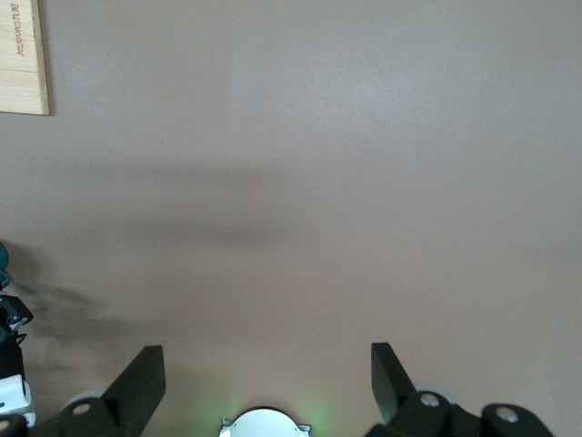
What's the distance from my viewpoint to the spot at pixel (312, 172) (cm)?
Around 58.9 cm.
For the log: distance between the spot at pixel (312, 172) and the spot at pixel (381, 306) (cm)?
About 27.9 cm apart.
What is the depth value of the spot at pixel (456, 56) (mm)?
Looks like 538 mm.
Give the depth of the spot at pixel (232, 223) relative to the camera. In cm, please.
61.5 cm from the camera.
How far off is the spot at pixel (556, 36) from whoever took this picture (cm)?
Looks like 52.7 cm.
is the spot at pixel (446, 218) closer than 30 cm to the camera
nope
